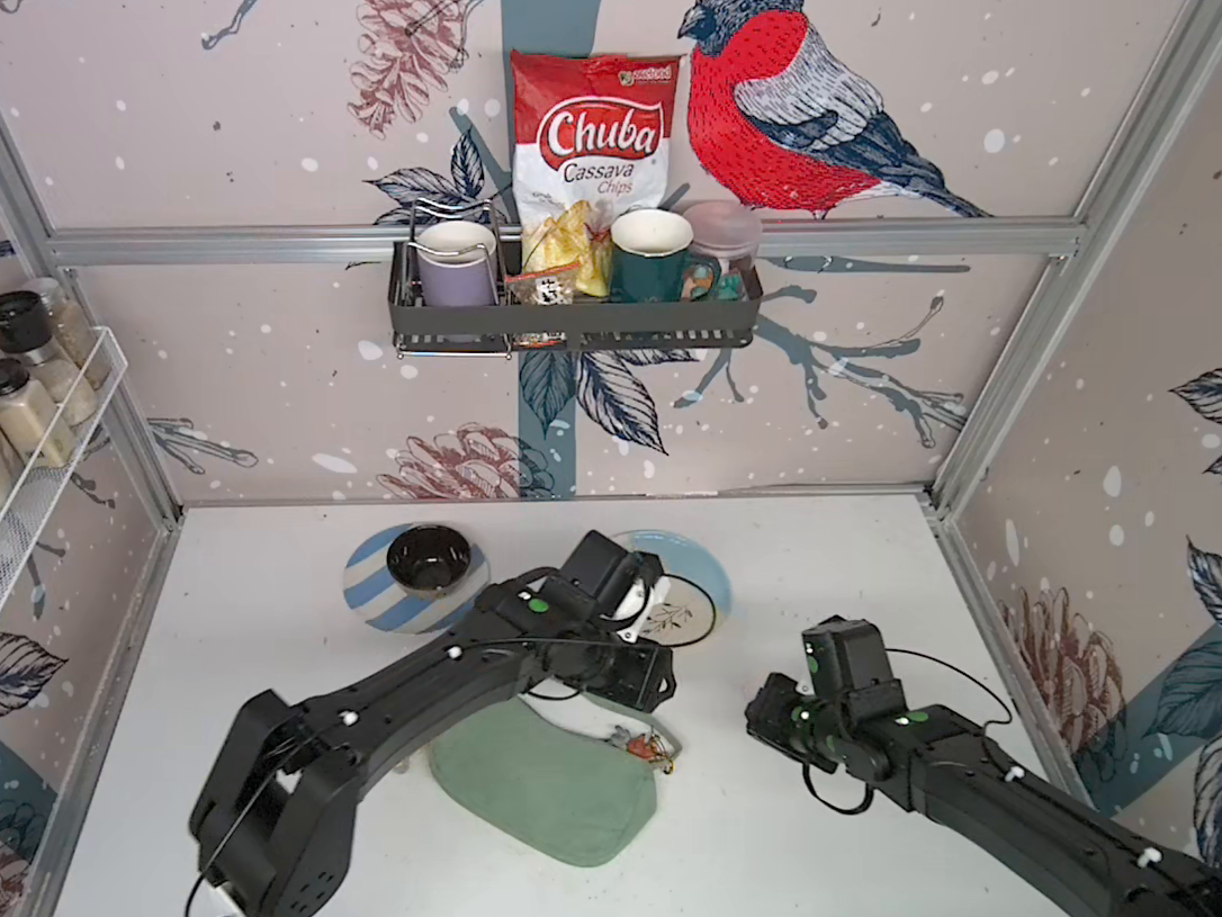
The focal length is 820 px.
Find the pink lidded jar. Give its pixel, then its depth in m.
(728, 234), 0.860 m
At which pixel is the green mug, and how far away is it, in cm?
(654, 254), 80.7 cm
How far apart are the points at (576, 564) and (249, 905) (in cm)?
36.0
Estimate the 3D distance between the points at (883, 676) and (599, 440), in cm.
63.5
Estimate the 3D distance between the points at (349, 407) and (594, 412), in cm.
35.4
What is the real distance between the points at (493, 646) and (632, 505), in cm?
70.3
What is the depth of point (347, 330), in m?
1.063
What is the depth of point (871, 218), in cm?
96.9
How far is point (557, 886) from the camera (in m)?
0.872
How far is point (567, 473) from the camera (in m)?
1.262
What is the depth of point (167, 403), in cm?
114.2
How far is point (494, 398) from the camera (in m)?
1.169
